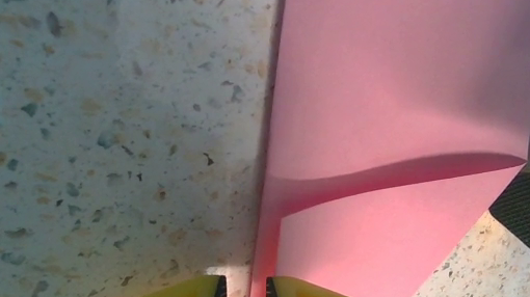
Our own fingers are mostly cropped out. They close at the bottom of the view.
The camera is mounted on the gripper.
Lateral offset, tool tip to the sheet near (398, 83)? 39 mm to the right, more or less.
